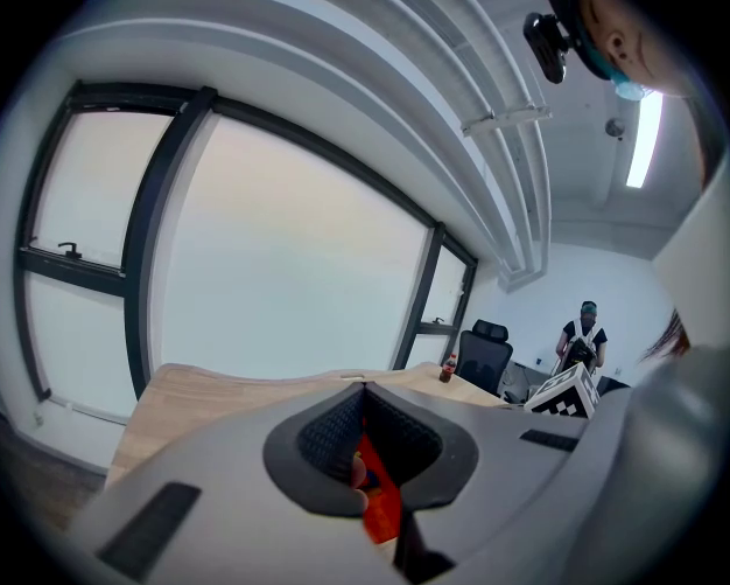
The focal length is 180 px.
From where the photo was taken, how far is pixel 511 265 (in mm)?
2113

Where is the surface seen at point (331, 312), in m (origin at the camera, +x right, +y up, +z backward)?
(-0.192, -0.115, -1.004)

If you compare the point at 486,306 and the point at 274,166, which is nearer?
the point at 274,166

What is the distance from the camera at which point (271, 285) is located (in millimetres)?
783

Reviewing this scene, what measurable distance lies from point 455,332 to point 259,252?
205.8 cm

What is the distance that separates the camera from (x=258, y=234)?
0.708 metres

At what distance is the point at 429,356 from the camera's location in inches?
68.54

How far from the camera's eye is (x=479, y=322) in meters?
1.543

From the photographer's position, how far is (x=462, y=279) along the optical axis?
185.1 centimetres

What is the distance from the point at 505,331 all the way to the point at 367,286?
1.390 m

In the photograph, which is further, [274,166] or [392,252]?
[392,252]

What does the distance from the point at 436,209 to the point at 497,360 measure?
4.610 feet

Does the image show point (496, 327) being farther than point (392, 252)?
Yes

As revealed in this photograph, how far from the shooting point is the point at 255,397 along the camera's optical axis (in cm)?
40.5

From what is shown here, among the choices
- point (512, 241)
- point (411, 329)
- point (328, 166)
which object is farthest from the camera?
point (512, 241)

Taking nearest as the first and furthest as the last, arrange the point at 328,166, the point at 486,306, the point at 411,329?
the point at 328,166 → the point at 411,329 → the point at 486,306

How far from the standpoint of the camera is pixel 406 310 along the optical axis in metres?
1.398

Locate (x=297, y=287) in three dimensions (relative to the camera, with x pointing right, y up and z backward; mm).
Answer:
(-341, 25, -862)

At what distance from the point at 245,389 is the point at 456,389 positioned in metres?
0.927

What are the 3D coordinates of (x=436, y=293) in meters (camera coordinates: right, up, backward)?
(0.667, -0.009, -1.577)

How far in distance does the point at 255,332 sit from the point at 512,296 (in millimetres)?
3103

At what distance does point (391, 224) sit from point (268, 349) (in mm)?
1062

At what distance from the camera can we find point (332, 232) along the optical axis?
917 mm
